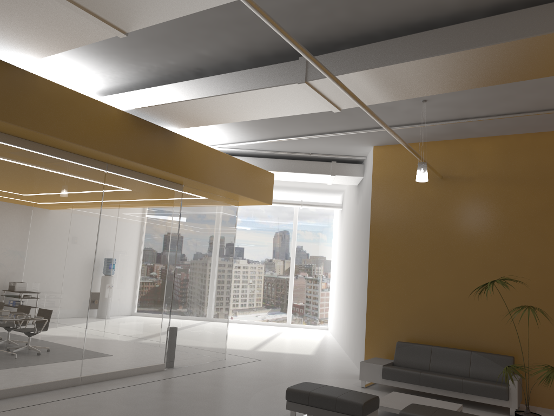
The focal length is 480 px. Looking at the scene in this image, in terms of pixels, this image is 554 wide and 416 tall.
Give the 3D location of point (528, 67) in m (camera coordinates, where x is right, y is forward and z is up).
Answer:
(2.61, 4.98, 1.46)

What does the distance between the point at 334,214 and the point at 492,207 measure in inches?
369

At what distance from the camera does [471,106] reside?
24.0ft

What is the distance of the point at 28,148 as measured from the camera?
6308 millimetres

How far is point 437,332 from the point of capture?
28.1 feet

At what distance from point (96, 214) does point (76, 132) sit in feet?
4.53

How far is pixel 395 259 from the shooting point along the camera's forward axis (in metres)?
9.16

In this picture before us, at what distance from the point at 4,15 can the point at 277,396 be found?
589 cm

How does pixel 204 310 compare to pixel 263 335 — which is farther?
pixel 263 335

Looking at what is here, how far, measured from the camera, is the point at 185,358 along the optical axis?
8808 mm

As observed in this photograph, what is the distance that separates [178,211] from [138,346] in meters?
2.41

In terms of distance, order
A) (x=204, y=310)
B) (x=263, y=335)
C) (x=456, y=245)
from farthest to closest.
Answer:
(x=263, y=335)
(x=204, y=310)
(x=456, y=245)

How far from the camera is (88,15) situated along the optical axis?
4.60m

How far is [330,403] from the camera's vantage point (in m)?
5.55

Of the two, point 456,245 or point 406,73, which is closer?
point 406,73

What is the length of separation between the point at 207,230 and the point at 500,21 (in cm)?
636

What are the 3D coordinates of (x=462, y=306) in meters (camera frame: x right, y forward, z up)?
(3.26, 8.41, -1.73)

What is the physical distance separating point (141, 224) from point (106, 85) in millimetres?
2274

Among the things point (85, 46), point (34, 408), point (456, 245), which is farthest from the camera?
point (456, 245)

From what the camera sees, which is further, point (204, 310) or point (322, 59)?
point (204, 310)

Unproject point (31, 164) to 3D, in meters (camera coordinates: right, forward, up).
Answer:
(-3.25, 6.35, 0.57)

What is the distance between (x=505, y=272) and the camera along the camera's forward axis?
815cm

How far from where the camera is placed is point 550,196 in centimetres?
797
